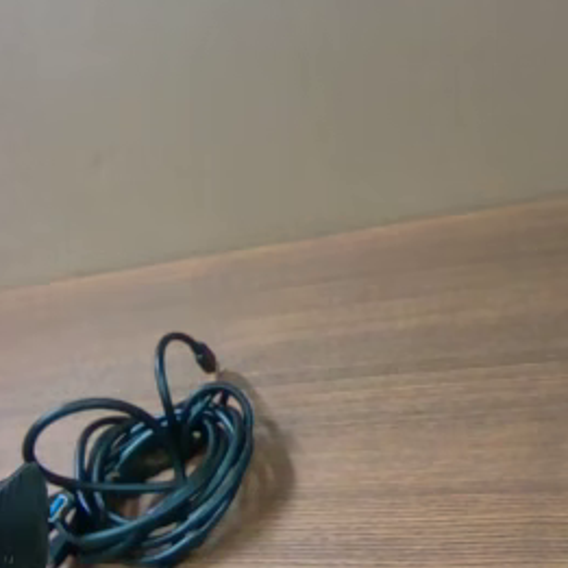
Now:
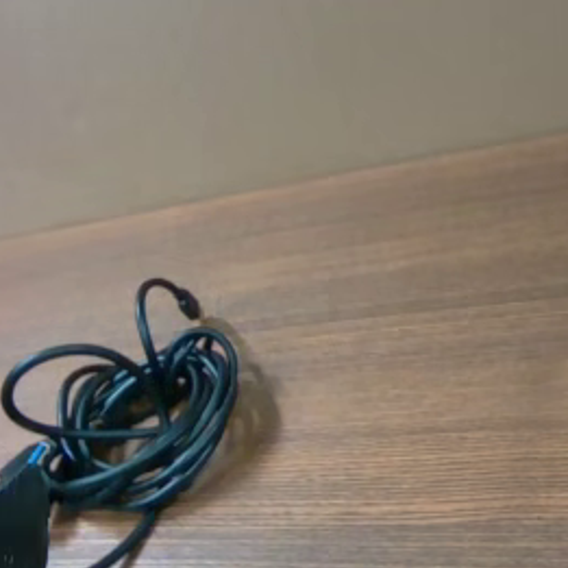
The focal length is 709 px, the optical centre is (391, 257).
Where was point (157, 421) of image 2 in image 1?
[173, 475]
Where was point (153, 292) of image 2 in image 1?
[172, 346]
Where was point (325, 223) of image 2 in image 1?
[339, 278]
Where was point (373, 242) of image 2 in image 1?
[387, 299]
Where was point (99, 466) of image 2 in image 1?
[114, 520]
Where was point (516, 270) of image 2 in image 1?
[528, 331]
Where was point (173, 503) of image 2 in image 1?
[186, 559]
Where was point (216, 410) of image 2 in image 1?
[232, 465]
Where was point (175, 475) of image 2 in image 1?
[189, 530]
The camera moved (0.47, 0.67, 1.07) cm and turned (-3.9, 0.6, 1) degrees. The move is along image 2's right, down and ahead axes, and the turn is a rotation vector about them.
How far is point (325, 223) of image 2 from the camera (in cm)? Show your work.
Same point in image 1: (339, 278)
Lens distortion: small
Without the rotation = (339, 278) rotated by (3.9, -0.6, -1) degrees = (331, 231)
Parallax in y = 231 - 223 = 8 px, too small to triangulate
Depth ≈ 57.1 cm
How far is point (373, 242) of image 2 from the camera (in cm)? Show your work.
Same point in image 1: (387, 299)
Lens distortion: small
Without the rotation = (387, 299) rotated by (3.9, -0.6, -1) degrees = (380, 251)
Parallax in y = 251 - 242 = 9 px, too small to triangulate
Depth ≈ 52.1 cm
